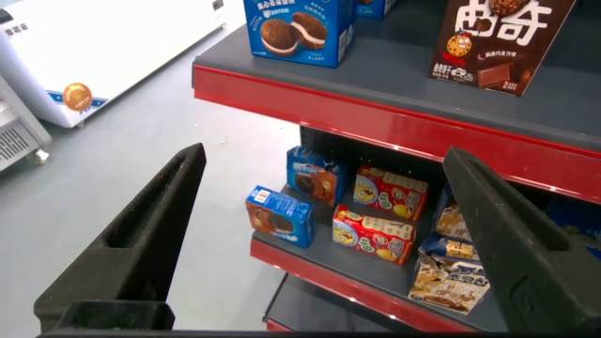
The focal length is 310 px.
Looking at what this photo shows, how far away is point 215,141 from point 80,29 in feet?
3.25

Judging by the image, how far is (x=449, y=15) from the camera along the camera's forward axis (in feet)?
0.90

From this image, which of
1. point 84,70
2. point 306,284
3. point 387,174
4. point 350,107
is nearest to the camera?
point 350,107

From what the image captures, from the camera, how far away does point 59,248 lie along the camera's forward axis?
1.29 meters

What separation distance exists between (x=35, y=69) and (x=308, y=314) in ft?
5.90

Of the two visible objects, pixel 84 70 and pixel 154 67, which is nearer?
pixel 84 70

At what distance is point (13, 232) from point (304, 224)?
152.3 cm

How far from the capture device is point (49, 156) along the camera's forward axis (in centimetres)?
167.6

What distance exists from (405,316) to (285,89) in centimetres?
47.2

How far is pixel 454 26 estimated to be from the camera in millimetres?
278

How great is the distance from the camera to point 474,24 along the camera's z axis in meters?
0.27

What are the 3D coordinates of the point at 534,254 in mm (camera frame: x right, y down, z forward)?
(60, 21, 79)

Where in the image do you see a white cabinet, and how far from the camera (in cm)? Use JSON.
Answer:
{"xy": [75, 66], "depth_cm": 171.1}

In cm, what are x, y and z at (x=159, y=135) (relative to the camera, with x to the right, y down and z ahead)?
(-81.0, -21.6, 173.3)

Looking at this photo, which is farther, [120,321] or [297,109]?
[297,109]

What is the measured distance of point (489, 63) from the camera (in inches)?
11.17

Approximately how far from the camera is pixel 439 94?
0.30 m

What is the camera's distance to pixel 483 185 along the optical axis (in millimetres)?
103
